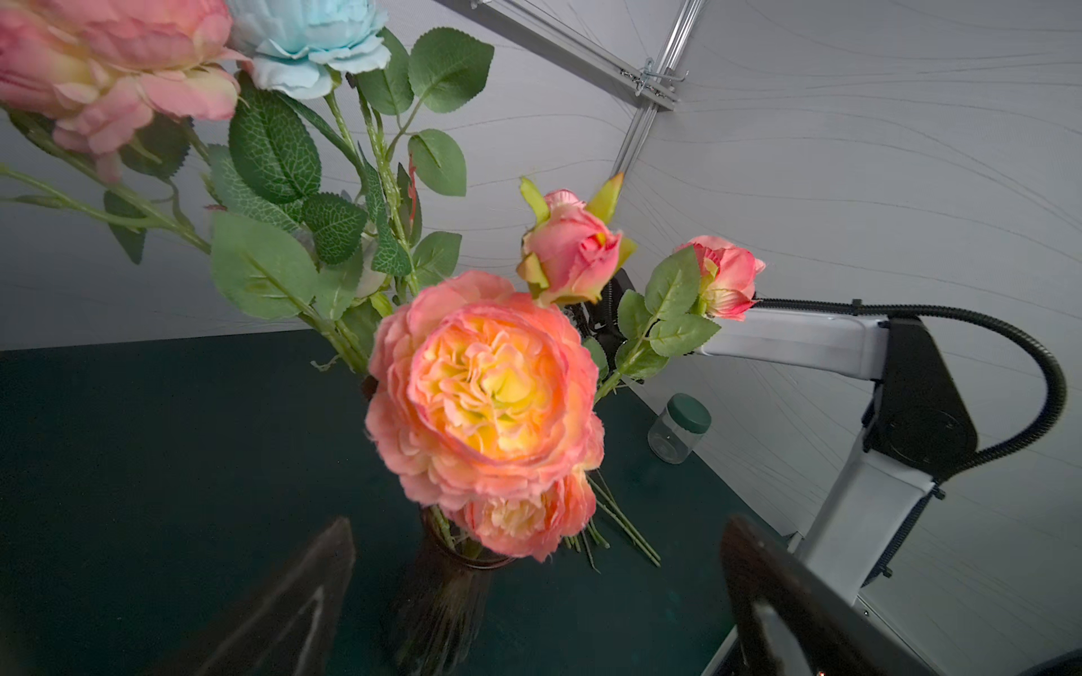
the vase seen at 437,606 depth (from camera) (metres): 0.322
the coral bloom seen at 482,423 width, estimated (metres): 0.087
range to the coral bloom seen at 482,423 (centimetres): 13.0
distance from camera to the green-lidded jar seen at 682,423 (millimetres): 705
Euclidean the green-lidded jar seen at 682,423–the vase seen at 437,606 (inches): 20.7
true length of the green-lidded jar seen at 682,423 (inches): 5.1
